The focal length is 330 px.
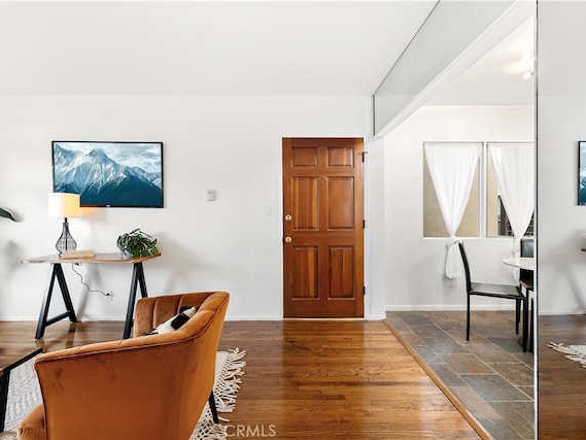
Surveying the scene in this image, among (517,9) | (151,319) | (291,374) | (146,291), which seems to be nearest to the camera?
(517,9)

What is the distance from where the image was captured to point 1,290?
3.74m

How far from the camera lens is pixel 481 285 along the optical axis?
3.21 meters

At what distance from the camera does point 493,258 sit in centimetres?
401

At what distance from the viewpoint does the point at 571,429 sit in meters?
1.20

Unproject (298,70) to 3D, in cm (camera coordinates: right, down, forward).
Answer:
(5, -139, 308)

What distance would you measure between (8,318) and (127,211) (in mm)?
1790

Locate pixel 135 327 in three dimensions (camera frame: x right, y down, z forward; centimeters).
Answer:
(-93, 63, 196)

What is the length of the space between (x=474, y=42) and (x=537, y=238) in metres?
0.97

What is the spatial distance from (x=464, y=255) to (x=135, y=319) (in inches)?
111

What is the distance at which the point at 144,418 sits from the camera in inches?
49.8

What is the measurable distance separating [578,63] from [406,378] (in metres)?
2.16

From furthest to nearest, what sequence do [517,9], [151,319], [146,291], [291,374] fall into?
[146,291] > [291,374] > [151,319] > [517,9]

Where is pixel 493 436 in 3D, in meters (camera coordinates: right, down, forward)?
(1.10, 1.19, 1.80)

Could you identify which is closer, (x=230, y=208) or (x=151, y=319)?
(x=151, y=319)

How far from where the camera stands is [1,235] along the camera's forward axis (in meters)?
3.73

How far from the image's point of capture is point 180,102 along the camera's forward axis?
3.73m

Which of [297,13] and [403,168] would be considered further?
[403,168]

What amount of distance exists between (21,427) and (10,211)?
3.37 m

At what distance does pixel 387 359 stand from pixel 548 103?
2.22 meters

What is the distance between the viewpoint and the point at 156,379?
4.08ft

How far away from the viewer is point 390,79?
303 centimetres

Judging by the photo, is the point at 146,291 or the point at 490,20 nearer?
the point at 490,20
